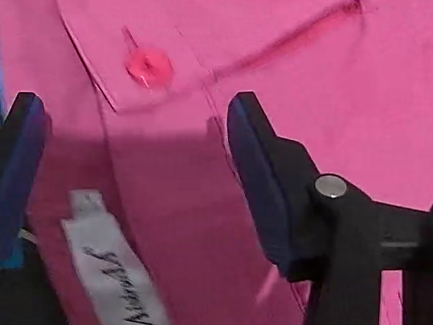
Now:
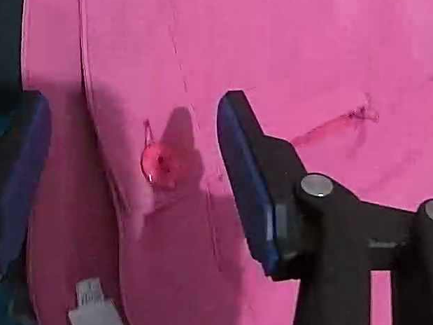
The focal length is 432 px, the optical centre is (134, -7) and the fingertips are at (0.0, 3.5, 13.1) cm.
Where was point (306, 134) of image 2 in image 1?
[297, 29]
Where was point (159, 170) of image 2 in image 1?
[147, 71]
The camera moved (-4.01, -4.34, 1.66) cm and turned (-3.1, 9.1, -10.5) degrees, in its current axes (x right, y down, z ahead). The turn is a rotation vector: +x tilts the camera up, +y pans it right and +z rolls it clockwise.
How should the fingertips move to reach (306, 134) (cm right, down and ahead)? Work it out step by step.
Match in image 1: (297, 29)
Lens distortion: too large to triangulate
Depth ≈ 16.9 cm
Right of the camera ≈ 7.4 cm
Down from the camera ≈ 6.1 cm
From the fingertips = (right, down, depth) - fingertips = (7.4, 6.1, 16.9) - (0.0, 3.5, 13.1) = (7.4, 2.6, 3.8) cm
Between the fingers? no
